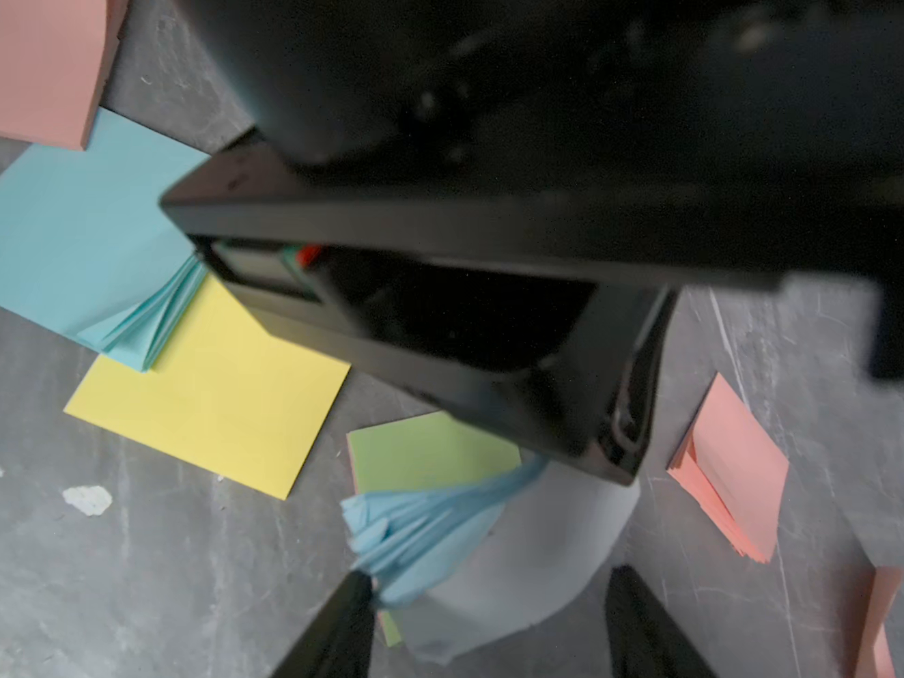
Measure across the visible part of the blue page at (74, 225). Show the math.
Physical size ≈ 7.1 cm
Edge pixels: (13, 163), (148, 299)
Apparent size = √((148 − 13)² + (299 − 163)²) = 192 px
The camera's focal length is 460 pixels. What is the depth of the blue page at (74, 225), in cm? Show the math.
Depth = focal length × physical size / apparent size = 460 × 7.1 / 192 = 17.0 cm
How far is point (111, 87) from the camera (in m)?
0.185
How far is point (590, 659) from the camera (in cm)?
21.4
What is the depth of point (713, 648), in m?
0.244
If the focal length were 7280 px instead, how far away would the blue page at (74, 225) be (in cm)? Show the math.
Depth = focal length × physical size / apparent size = 7280 × 7.1 / 192 = 269.2 cm
